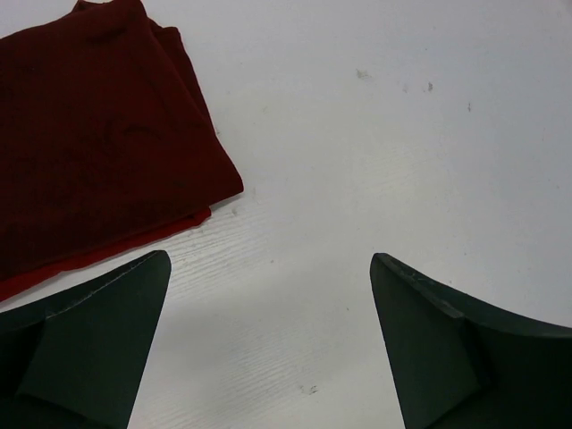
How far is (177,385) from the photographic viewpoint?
0.310 meters

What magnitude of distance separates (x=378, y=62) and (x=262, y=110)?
0.168 metres

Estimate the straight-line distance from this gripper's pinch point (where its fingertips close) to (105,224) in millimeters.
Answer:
187

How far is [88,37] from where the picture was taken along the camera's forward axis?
0.962 feet

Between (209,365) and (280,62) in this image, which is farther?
(280,62)

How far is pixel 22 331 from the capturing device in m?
0.067

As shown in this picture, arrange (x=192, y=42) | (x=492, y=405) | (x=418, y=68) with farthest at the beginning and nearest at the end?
1. (x=418, y=68)
2. (x=192, y=42)
3. (x=492, y=405)

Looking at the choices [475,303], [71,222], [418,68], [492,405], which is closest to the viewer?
[492,405]

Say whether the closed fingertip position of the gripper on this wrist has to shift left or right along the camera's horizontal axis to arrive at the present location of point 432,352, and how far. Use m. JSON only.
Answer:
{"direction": "right", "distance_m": 0.045}

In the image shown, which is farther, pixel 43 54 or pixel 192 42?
pixel 192 42

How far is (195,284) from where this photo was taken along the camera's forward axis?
0.329 meters

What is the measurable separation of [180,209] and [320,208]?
147mm

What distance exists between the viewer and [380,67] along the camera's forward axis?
0.427 m

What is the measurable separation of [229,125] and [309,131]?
0.089 metres

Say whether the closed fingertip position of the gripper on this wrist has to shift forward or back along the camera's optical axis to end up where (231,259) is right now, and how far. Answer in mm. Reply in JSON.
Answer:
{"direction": "forward", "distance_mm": 192}

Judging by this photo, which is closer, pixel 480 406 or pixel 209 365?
pixel 480 406

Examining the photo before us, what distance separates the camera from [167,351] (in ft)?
1.026

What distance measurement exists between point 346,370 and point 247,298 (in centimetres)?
12.4

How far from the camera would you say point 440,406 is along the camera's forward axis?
8.7 centimetres

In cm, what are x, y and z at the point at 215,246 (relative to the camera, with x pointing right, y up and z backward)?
(-6.5, -2.5, -34.0)

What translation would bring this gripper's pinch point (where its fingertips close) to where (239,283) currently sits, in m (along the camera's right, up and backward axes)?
(-0.036, -0.045, -0.189)

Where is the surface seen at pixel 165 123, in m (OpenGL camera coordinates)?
(-0.103, 0.085, -0.307)

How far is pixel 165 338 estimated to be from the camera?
1.032 feet

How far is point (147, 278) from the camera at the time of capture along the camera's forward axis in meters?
0.128

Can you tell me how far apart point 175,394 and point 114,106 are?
25.7cm

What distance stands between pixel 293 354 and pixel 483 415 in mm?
282

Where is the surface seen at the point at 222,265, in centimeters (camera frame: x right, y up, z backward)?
(-5.8, -4.4, -33.8)
